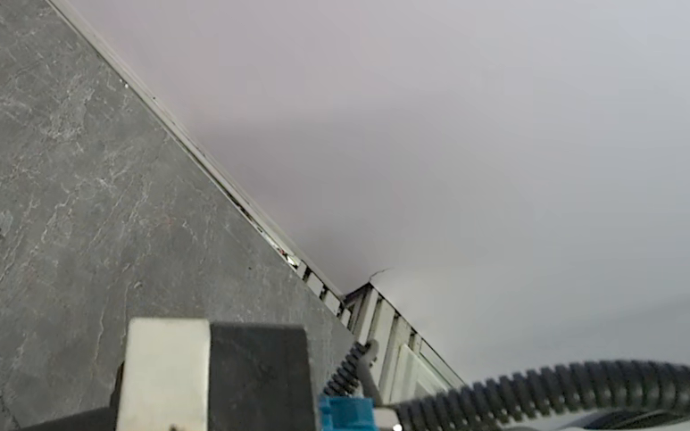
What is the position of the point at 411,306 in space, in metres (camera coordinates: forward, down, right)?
(0.835, 0.102, 0.072)

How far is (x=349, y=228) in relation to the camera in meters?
0.79

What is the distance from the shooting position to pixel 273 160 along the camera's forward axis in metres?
0.76

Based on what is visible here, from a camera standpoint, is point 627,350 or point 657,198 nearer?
point 657,198

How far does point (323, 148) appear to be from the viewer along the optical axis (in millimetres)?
738

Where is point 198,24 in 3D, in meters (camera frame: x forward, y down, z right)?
(0.681, -0.212, -0.171)

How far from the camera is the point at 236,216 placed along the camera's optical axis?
701 mm

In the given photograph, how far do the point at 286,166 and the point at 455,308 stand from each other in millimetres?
259

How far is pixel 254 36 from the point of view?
0.68 meters

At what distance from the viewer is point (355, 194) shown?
765 mm

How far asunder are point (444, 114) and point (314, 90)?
0.14 metres

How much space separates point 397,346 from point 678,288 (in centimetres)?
28.9

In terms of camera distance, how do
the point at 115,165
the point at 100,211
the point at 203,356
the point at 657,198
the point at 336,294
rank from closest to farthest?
the point at 203,356
the point at 100,211
the point at 115,165
the point at 657,198
the point at 336,294

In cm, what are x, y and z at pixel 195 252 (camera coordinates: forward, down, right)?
(62.4, 3.6, -15.7)

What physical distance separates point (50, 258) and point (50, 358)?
8.2 cm

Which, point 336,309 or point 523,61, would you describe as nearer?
point 523,61

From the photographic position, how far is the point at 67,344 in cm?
46.4

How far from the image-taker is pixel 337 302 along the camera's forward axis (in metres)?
0.80

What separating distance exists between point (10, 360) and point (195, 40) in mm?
411

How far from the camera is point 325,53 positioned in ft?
2.22

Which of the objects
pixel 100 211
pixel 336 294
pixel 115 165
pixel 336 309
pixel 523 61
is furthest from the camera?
pixel 336 294

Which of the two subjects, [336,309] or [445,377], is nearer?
[336,309]

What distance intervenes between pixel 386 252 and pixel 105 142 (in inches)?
14.69
